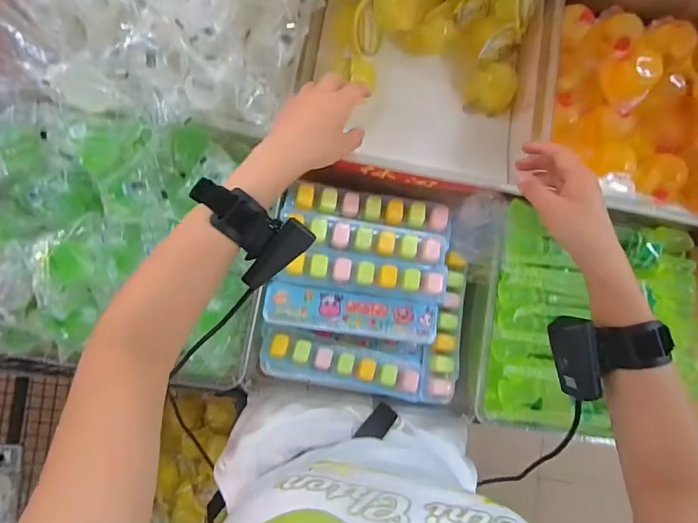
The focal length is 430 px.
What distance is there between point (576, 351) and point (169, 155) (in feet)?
1.471

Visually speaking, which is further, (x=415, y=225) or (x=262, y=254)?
(x=415, y=225)

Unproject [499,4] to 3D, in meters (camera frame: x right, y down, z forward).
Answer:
(0.196, -0.333, 0.542)

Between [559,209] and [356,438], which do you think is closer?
[559,209]

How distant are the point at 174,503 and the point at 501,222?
0.749 m

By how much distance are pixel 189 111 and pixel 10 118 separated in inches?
6.53

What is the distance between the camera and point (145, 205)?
1.463ft

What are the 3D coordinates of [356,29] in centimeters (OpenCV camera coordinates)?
(0.9, -28.0, 50.8)

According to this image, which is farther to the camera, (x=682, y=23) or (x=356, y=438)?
(x=682, y=23)

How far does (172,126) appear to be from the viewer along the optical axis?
0.443 meters

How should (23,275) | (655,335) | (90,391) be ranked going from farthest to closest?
(23,275) → (655,335) → (90,391)

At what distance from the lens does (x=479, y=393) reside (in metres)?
0.545

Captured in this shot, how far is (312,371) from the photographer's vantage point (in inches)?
22.44

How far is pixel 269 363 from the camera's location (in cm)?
56.4

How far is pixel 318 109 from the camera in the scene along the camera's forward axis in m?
0.396

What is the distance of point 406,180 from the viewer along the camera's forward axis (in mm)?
537

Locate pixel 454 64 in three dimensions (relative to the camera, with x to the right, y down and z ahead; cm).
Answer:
(14.3, -26.5, 56.4)

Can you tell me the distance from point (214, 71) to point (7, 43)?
0.629 ft

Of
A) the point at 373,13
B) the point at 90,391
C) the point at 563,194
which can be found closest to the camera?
the point at 90,391

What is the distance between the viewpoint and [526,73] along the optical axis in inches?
21.95

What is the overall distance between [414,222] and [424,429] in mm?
262

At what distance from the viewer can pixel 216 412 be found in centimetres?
79.4

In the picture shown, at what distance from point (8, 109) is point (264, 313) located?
0.331 metres
